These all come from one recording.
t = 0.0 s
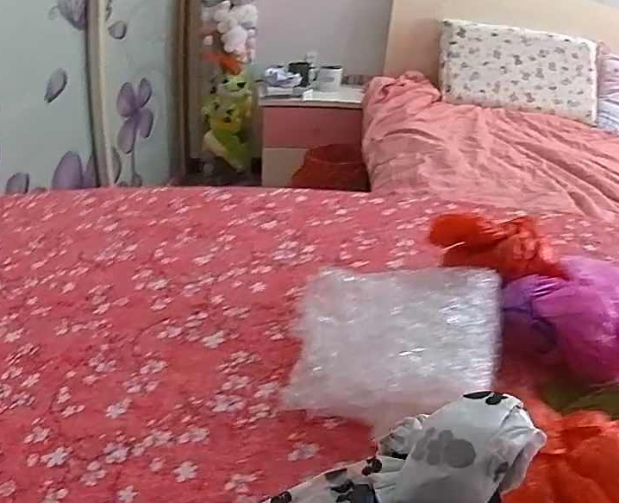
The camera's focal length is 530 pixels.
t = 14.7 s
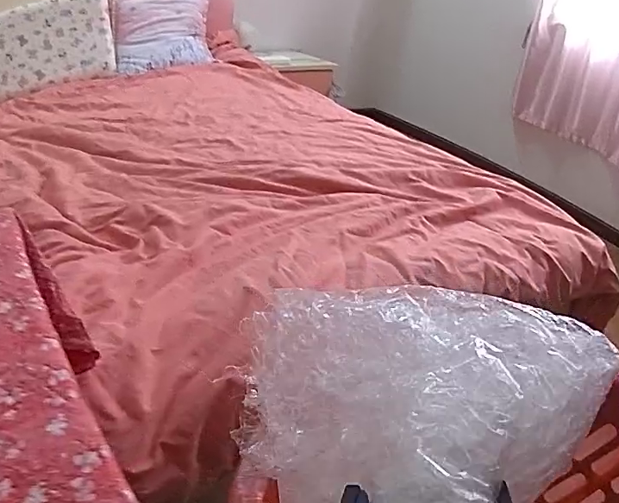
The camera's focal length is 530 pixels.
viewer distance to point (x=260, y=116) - 154.0 cm
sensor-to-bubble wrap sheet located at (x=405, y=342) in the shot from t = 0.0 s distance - 23.9 cm
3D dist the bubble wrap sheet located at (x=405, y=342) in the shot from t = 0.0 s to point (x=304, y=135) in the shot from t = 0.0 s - 189.9 cm
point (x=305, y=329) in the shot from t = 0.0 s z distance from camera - 26.1 cm
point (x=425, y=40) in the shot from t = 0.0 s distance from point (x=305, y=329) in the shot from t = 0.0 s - 212.6 cm
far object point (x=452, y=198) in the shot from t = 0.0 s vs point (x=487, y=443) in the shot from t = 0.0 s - point (x=452, y=198) in the shot from t = 0.0 s
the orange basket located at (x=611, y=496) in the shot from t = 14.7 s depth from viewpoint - 28.9 cm
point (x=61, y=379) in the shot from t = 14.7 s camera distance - 24.7 cm
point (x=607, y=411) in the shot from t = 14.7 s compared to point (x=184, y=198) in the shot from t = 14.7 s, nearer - point (x=607, y=411) in the shot from t = 14.7 s
